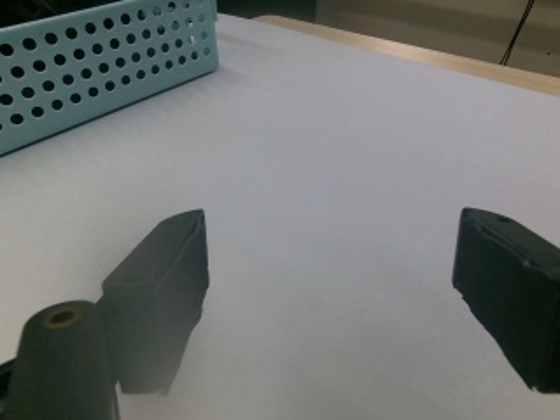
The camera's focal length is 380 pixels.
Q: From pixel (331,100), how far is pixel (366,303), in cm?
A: I'd say 21.6 cm.
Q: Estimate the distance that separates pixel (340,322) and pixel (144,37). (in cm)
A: Straight line: 29.4 cm.
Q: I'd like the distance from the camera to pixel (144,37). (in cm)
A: Pixel (144,37) sits about 33.4 cm away.
